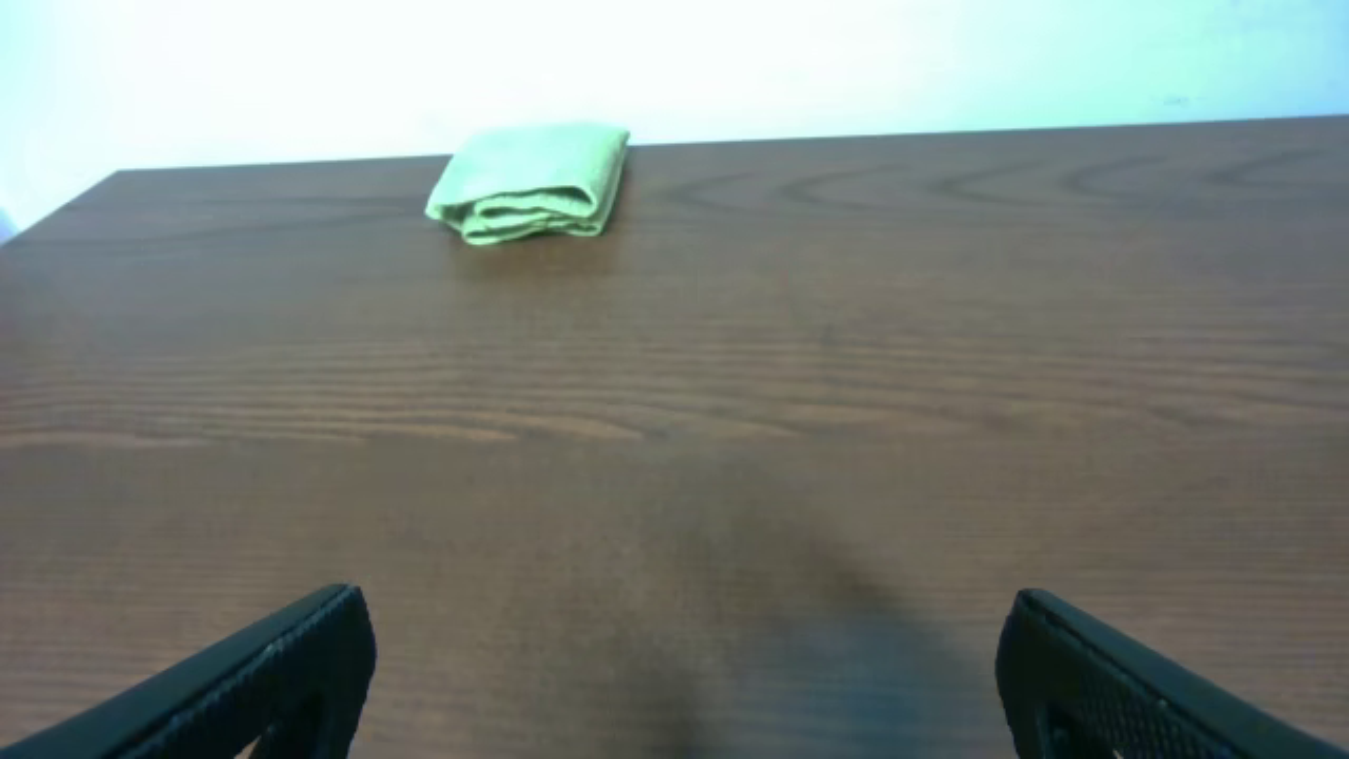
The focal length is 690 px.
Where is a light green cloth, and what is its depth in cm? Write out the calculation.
Position in the image: (528, 182)
Opposite edges: (433, 190), (618, 176)
Apparent size = sqrt((618 - 433)**2 + (190 - 176)**2) = 186 px
Actual size ~ 12.9 cm
Distance = focal length * actual size / apparent size = 690 * 12.9 / 186 = 47.9 cm
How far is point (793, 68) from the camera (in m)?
0.574
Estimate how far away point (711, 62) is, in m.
0.574
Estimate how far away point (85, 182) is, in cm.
66.5
